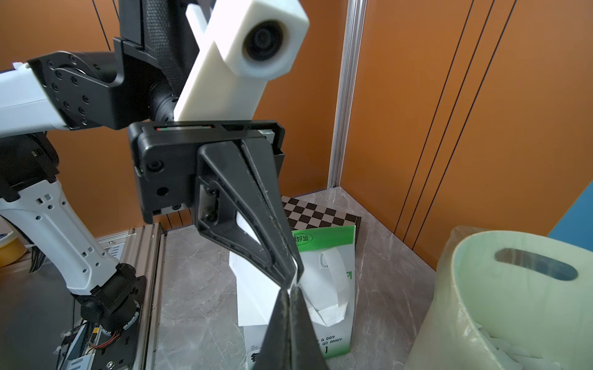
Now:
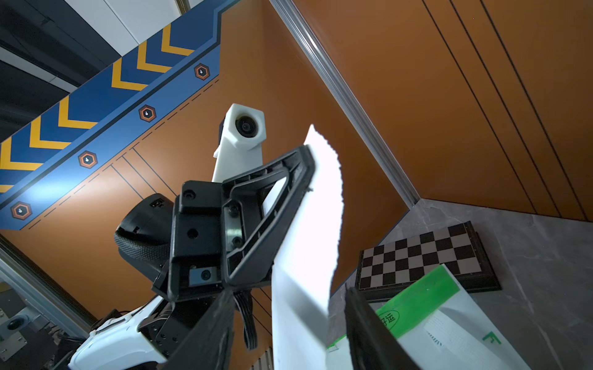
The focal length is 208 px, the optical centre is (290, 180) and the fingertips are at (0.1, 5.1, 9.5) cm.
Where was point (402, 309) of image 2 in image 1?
[316, 237]
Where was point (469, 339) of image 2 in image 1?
[342, 269]
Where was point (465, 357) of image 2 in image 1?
[335, 276]
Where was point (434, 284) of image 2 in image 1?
[342, 233]
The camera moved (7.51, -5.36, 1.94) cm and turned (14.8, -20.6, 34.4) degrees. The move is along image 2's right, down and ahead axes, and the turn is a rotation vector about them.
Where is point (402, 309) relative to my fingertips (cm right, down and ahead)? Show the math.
Match in image 1: (316, 237)
Lens distortion: small, but non-square pixels can throw off triangulation
Estimated depth ≈ 24.0 cm
Right of the camera ≈ 13.1 cm
Down from the camera ≈ 14.0 cm
Offset = (right, down, depth) - fingertips = (13.1, 14.0, 24.0) - (0.1, 5.1, 9.5) = (13.0, 8.9, 14.5) cm
Between the fingers? no
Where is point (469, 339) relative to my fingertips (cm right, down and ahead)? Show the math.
Match in image 1: (342, 269)
Lens distortion: small
Corrected for the turn = (342, 269) rotated by (-14.8, 20.6, -34.4) degrees = (530, 277)
Disparity in y = 277 - 339 = -62 px
Pixels from centre = 277 - 180 = 97 px
Depth = (focal length × move down - pixels from centre × move ahead) / disparity = (208 × (-5.36) - 97 × 1.94) / (-62) = (-1114.88 - 188.18) / (-62) = -1303.06 / (-62) = 21.0 cm
Right of the camera ≈ 18.2 cm
Down from the camera ≈ 15.0 cm
Offset = (right, down, depth) - fingertips = (18.2, 15.0, 21.0) - (0.1, 5.1, 9.5) = (18.1, 9.9, 11.5) cm
Between the fingers? no
